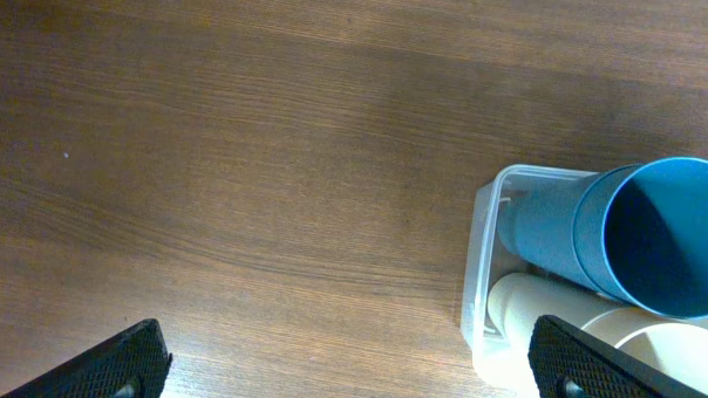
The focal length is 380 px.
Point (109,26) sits 0.441 m from the camera.
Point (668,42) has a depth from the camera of 0.419 m.
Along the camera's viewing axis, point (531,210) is 0.285 m out.
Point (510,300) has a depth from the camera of 0.343 m.
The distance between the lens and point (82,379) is 0.066 m.
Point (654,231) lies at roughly 0.256 m from the camera.
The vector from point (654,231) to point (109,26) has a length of 0.569 m.
